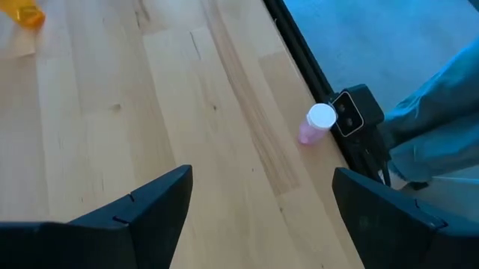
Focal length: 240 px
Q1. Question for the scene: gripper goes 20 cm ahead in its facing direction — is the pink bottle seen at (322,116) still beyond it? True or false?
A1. false

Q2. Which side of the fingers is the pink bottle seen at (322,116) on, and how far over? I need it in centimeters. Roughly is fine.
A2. 7 right

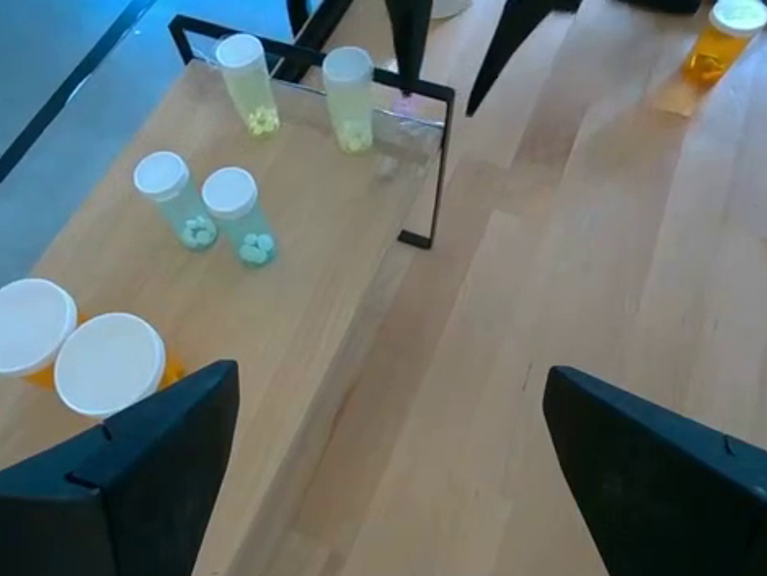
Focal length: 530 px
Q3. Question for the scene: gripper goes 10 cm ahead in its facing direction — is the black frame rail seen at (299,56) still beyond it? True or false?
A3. true

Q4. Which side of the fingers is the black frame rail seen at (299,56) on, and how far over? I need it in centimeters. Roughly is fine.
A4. 4 left

